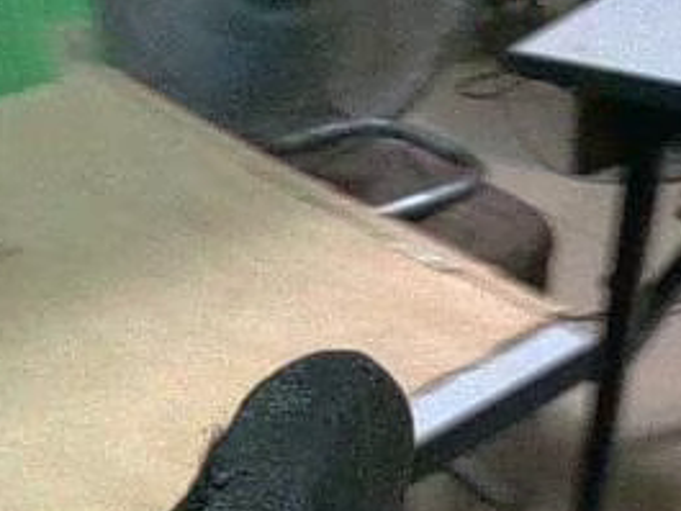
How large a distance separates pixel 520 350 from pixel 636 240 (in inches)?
14.48

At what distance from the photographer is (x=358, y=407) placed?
0.292 ft

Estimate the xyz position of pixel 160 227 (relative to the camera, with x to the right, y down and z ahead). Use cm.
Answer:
(-7.0, -1.1, 44.0)

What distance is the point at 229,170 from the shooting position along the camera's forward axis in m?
0.47

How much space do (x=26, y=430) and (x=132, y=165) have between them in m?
0.17

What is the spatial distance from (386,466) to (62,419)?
267 millimetres

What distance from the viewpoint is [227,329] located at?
1.237 feet

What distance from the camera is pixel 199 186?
1.524 ft

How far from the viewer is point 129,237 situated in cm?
43.4

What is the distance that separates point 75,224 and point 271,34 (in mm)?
514

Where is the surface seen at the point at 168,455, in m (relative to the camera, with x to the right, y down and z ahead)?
(-0.050, 0.060, 0.323)

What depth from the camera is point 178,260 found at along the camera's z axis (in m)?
0.42

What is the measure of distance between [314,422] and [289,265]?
327 mm

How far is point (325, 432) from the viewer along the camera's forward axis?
3.20 inches

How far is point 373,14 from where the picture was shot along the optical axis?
38.20 inches

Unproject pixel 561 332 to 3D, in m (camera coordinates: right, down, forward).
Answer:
(0.078, 0.027, 0.362)

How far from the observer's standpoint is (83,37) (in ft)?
1.86
